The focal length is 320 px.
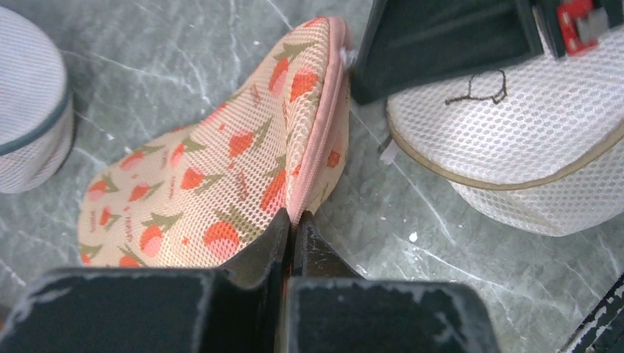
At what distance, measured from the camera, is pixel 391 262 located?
0.272 meters

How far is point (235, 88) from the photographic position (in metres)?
0.306

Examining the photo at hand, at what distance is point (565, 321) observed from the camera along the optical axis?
238 mm

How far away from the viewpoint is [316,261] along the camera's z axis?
8.5 centimetres

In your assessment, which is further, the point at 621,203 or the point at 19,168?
the point at 19,168

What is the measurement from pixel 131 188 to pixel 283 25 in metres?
0.200

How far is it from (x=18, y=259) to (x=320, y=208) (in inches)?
15.57

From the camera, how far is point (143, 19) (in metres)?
0.332

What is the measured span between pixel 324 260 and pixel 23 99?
354 millimetres

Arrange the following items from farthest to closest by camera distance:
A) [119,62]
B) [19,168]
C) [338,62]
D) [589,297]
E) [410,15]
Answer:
[119,62] → [19,168] → [589,297] → [338,62] → [410,15]

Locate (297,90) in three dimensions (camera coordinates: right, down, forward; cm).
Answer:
(-0.6, -4.0, 14.5)

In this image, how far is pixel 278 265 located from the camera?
0.270 feet

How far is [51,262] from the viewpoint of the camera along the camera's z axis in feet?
1.236

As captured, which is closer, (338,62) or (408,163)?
(338,62)

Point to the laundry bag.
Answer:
[214,176]

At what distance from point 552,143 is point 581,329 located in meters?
0.151

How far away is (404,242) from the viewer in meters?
0.268

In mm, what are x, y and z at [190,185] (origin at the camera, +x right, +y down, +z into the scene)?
(-82, 5, 217)
